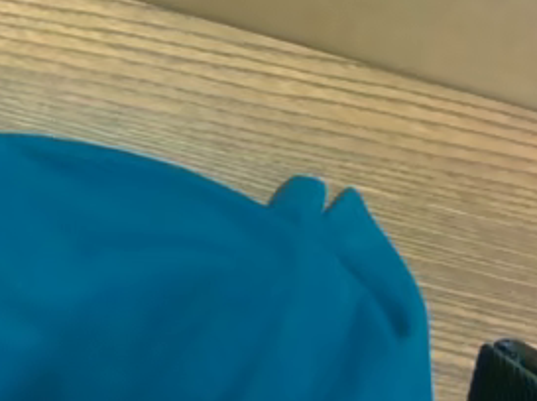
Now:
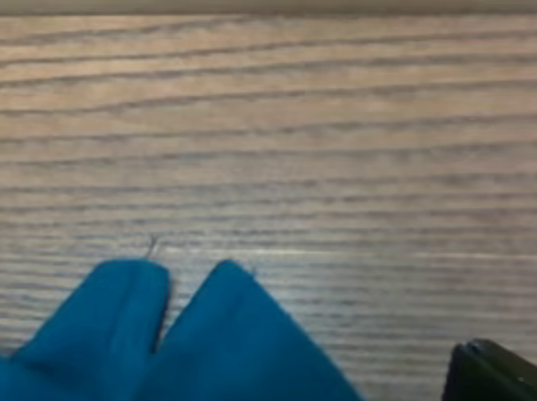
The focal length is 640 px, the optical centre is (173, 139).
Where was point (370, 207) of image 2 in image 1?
[412, 178]
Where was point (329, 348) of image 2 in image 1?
[388, 238]
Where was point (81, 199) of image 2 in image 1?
[274, 141]
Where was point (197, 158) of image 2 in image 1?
[333, 134]
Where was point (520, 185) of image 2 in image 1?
[479, 183]
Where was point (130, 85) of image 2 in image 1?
[299, 86]
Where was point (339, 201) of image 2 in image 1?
[398, 171]
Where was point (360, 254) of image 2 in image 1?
[405, 199]
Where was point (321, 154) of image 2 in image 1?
[392, 146]
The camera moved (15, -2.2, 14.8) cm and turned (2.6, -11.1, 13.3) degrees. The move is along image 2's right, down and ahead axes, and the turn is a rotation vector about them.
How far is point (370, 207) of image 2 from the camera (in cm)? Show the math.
Same point in image 1: (412, 178)
Lens distortion: small
With the camera's turn undone = (412, 178) rotated by (-2.6, 11.1, -13.3) degrees = (572, 135)
Parallax in x = 572 − 370 = 202 px
Pixels from centre = 572 − 173 = 399 px
Depth = (focal length × move right − pixels from centre × move ahead) / parallax = (640 × 15 − 399 × 14.8) / 202 = (9600 − 5905.2) / 202 = 3694.8 / 202 = 18.3 cm
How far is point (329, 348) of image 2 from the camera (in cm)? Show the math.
Same point in image 1: (388, 238)
Lens distortion: small
With the camera's turn undone = (388, 238) rotated by (-2.6, 11.1, -13.3) degrees = (562, 206)
Parallax in x = 562 − 329 = 233 px
Pixels from centre = 562 − 173 = 389 px
Depth = (focal length × move right − pixels from centre × move ahead) / parallax = (640 × 15 − 389 × 14.8) / 233 = (9600 − 5757.2) / 233 = 3842.8 / 233 = 16.5 cm
